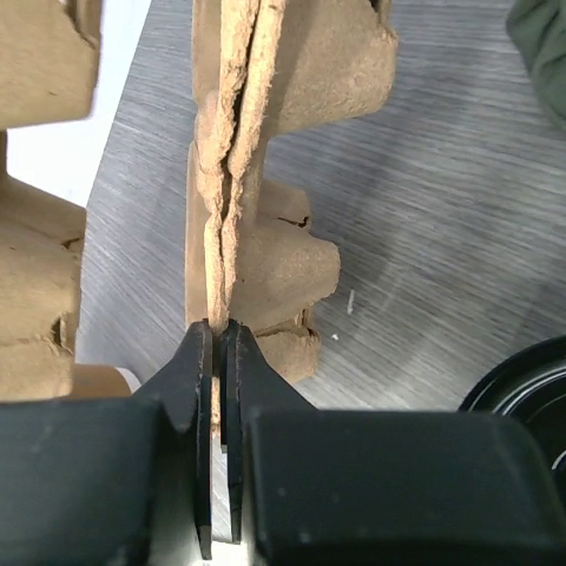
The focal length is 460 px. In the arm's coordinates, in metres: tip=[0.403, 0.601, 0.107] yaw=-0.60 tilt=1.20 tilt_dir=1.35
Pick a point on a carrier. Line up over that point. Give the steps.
Carrier: pixel (249, 177)
Where the gripper would land: (304, 343)
Gap right in the image ≈ 0.026 m, after correcting for the viewing angle (in raw pixels, the point is left of the landing spot)
Gap up in the image ≈ 0.041 m
Image right, in the arm's axes = (cos(yaw), sin(yaw)) = (cos(-0.60), sin(-0.60)) = (0.825, -0.565)
Image up, in the arm's axes = (-sin(yaw), cos(yaw)) = (0.565, 0.825)
Move = gap right × image right + gap up × image up = 0.026 × (0.825, -0.565) + 0.041 × (0.565, 0.825) = (0.045, 0.019) m
New position = tip + move = (0.403, 0.601) + (0.045, 0.019) = (0.448, 0.620) m
Length of the move = √(0.045² + 0.019²) = 0.049 m
Lined up already (within 0.02 m)? 0.049 ≥ 0.02, so no
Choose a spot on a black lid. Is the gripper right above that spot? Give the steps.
Black lid: pixel (561, 407)
Where the gripper would land: (304, 343)
Gap right in the image ≈ 0.083 m
Gap up in the image ≈ -0.020 m
Image right, in the arm's axes = (cos(yaw), sin(yaw)) = (cos(-0.60), sin(-0.60)) = (0.825, -0.565)
Image up, in the arm's axes = (-sin(yaw), cos(yaw)) = (0.565, 0.825)
Move = gap right × image right + gap up × image up = 0.083 × (0.825, -0.565) + (-0.020) × (0.565, 0.825) = (0.057, -0.063) m
New position = tip + move = (0.403, 0.601) + (0.057, -0.063) = (0.460, 0.538) m
Length of the move = √(0.057² + (-0.063)²) = 0.085 m
Lined up (within 0.02 m)? 0.085 ≥ 0.02, so no
